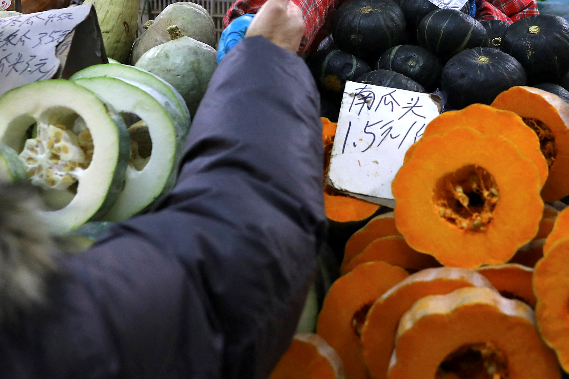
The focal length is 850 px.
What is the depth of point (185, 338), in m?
0.63
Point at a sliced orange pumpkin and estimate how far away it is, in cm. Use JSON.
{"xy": [467, 198], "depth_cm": 93.2}
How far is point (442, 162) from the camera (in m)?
0.92
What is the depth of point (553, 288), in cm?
79.3
